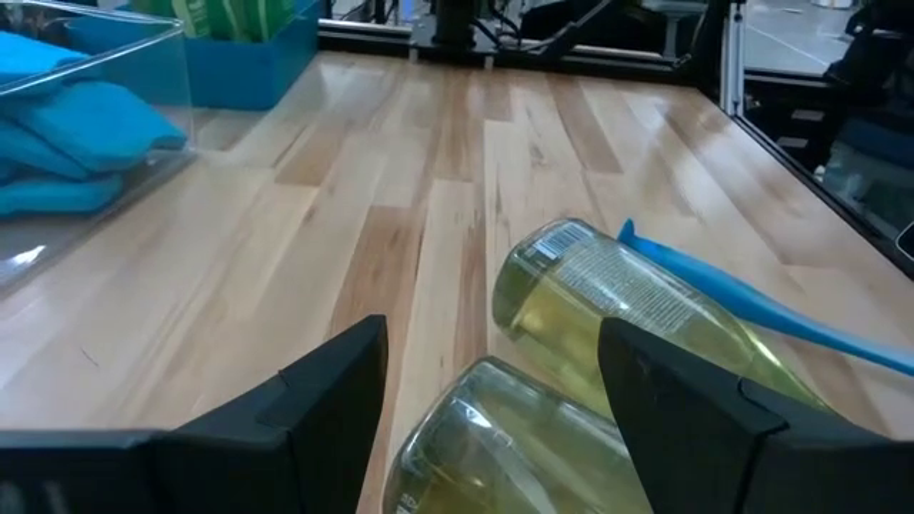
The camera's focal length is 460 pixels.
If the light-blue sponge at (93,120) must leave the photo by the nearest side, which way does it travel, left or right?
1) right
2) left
2
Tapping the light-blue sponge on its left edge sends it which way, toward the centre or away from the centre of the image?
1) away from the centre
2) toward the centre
2
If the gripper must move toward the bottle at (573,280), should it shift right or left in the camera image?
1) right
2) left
1
